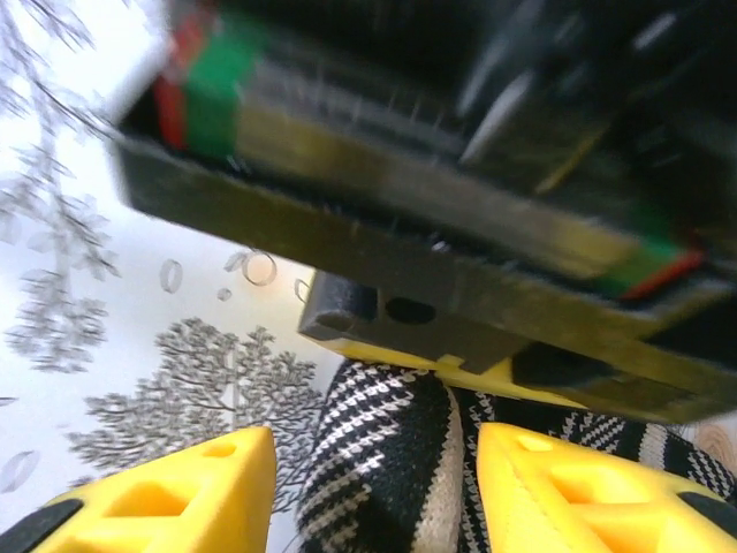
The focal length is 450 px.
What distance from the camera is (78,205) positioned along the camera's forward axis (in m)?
0.106

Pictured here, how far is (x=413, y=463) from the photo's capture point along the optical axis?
9.2cm

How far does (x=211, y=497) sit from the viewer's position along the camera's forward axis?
6.5cm

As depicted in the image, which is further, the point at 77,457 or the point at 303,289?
the point at 303,289

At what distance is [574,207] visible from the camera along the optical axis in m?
0.032

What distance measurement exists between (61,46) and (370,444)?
12.0 cm

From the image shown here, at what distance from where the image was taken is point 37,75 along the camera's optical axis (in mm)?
106

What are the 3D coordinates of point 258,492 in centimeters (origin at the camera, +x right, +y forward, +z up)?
(-2.0, 7.7, -3.8)

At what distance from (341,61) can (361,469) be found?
85 mm

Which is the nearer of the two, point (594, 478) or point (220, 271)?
point (594, 478)

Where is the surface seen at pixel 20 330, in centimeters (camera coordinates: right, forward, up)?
(-7.8, 9.8, -1.2)

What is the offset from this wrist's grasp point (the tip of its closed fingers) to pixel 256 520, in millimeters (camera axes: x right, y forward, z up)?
(-21, -16, -6)

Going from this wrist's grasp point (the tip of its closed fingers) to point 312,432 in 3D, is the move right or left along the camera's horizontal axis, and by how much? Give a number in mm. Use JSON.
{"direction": "left", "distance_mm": 18}

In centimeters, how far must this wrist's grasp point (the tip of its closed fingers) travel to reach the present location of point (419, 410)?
1.2

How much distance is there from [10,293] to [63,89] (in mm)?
50

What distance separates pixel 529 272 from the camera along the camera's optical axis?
0.122 feet

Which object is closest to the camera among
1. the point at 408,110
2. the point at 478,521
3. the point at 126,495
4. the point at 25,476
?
the point at 408,110

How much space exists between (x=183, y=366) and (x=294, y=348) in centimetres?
2.9

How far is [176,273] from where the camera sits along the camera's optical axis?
4.50 inches

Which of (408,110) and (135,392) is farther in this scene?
(135,392)

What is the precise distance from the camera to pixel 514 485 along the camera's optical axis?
70mm

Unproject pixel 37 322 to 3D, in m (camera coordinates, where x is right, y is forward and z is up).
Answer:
(-0.075, 0.100, -0.010)

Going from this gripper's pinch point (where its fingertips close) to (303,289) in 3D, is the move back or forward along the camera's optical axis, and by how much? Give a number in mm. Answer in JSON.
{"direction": "forward", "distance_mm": 35}

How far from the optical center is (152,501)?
0.070 m

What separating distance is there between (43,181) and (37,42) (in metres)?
0.034

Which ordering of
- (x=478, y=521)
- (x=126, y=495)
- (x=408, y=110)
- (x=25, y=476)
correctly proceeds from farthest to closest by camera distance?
(x=478, y=521) > (x=25, y=476) > (x=126, y=495) > (x=408, y=110)
